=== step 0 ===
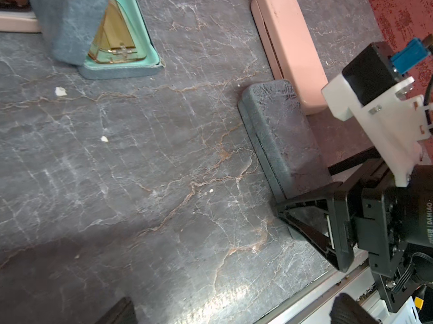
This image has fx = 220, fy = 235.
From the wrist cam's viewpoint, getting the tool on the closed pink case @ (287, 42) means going up.
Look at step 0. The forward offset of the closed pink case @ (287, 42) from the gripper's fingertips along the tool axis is 10.2 in.
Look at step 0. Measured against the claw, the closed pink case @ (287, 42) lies right.
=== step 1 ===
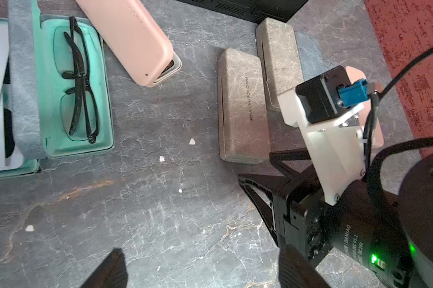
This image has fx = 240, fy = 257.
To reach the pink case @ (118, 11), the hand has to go left.
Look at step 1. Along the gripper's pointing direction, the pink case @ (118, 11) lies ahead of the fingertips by 9.0 in.
